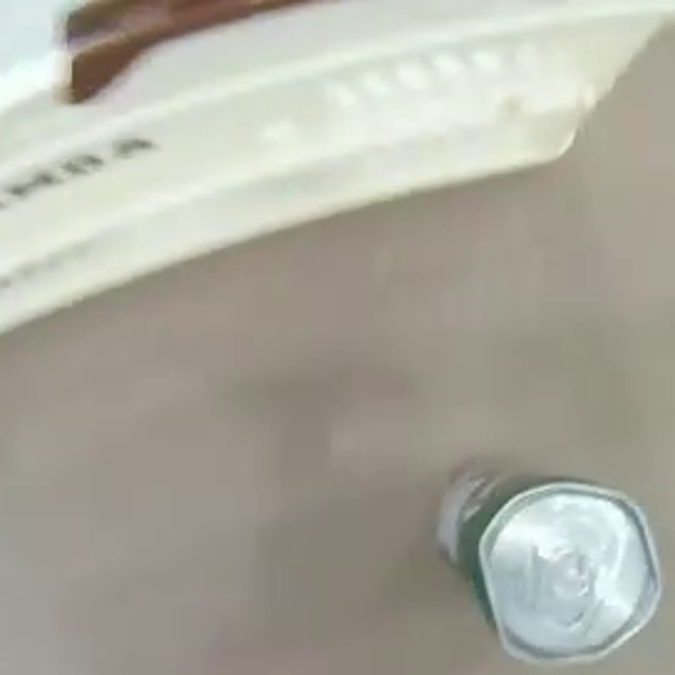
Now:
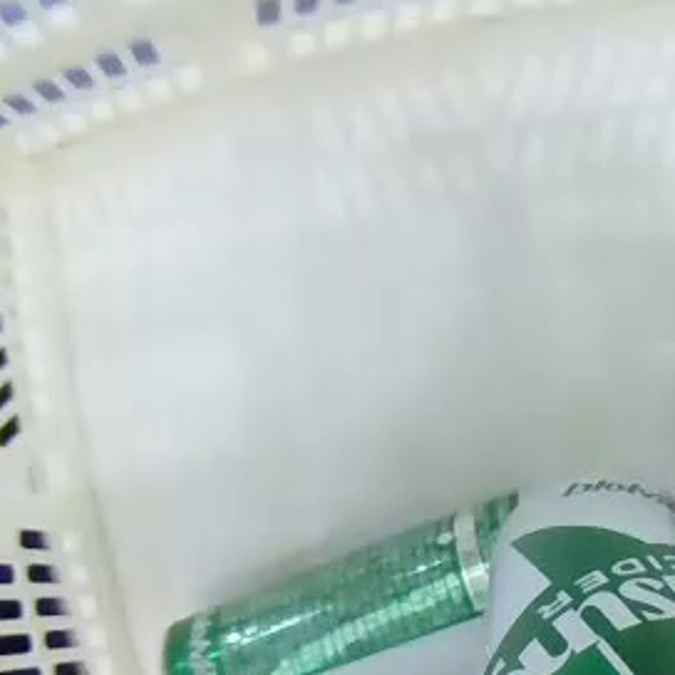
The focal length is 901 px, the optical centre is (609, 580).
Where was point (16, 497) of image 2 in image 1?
out of view
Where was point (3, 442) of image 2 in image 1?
out of view
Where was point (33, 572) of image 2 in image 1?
out of view
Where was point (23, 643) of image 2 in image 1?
out of view
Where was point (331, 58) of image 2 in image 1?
out of view
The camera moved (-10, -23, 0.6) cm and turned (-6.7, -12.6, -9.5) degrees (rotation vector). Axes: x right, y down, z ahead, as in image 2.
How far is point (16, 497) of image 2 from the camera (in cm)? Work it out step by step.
Match in image 1: out of view, so can't triangulate
Estimated depth ~ 25.5 cm
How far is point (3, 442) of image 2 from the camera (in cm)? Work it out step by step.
Match in image 1: out of view, so can't triangulate
Estimated depth ~ 25.0 cm
